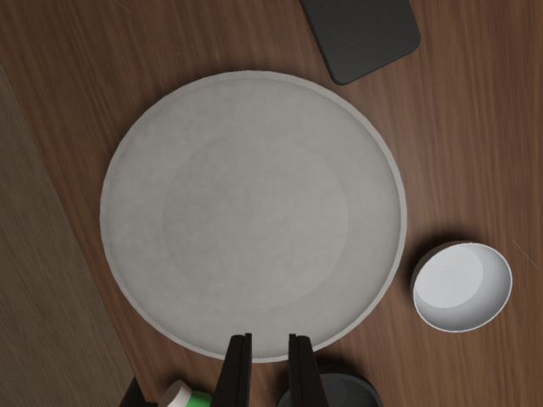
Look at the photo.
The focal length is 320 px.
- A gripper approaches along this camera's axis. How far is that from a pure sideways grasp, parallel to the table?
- 76 degrees
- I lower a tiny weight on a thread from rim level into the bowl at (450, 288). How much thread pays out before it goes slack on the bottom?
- 2.2 cm
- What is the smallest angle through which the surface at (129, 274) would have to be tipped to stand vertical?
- 56 degrees
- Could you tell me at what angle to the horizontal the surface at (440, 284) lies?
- 0 degrees
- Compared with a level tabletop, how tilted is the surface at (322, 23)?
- 0 degrees
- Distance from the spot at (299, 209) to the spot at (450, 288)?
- 16.3 cm
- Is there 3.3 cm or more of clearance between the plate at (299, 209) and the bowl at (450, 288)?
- no
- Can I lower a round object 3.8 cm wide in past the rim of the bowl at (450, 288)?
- yes
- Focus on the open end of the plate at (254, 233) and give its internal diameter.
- 24.5 cm
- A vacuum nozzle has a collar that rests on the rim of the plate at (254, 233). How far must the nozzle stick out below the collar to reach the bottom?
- 1.9 cm
